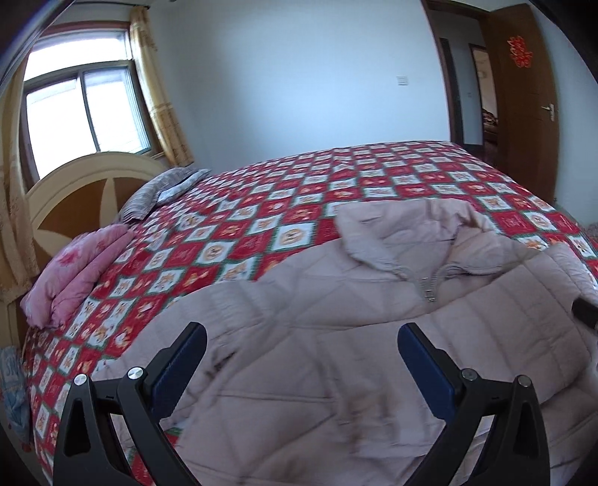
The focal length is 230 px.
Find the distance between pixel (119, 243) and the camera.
68.7 cm.
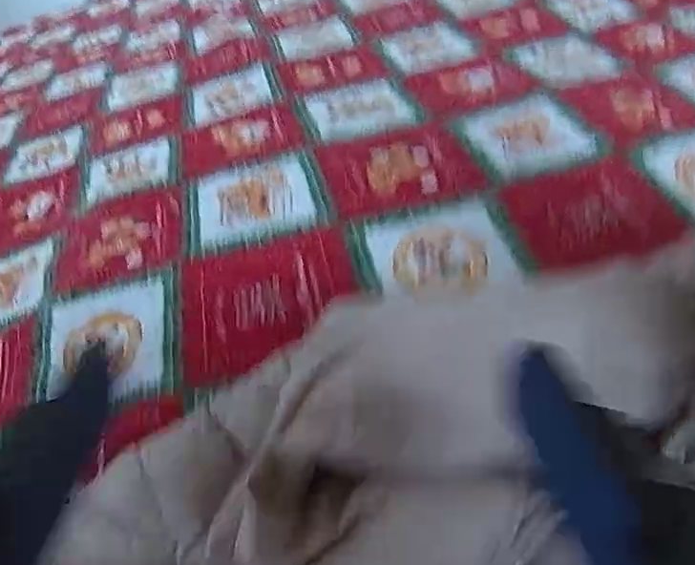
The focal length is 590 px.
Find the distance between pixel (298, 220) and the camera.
35.4 cm.
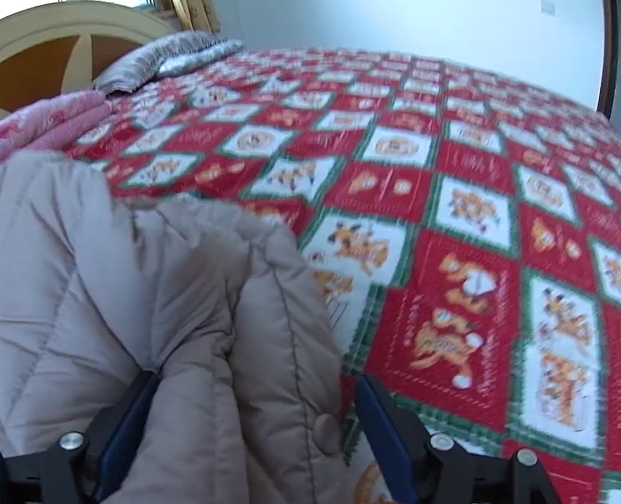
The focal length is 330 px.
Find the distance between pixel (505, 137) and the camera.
41.3 cm.
